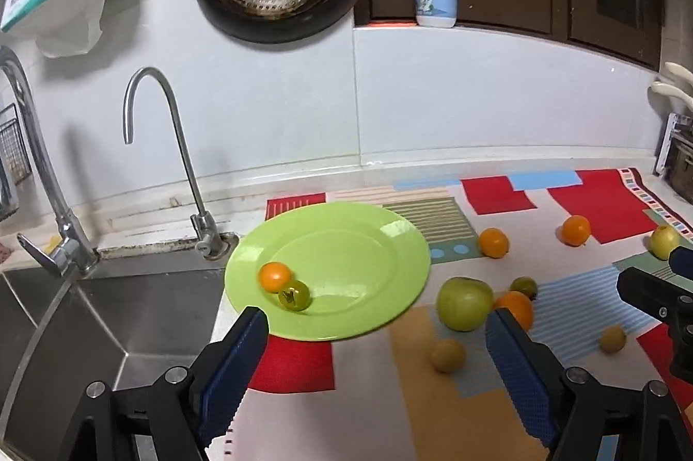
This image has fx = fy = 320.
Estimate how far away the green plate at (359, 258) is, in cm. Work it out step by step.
Actual span ≈ 21.6 cm
Edge pixels: (224, 287), (430, 257)
Apparent span = sqrt((430 - 224)^2 + (287 - 257)^2) = 208 px
Distance = focal length * actual span / apparent span = 320 * 21.6 / 208 = 33.2 cm
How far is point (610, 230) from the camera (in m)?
0.379
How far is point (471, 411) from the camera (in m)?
0.201
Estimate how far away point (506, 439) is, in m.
0.177
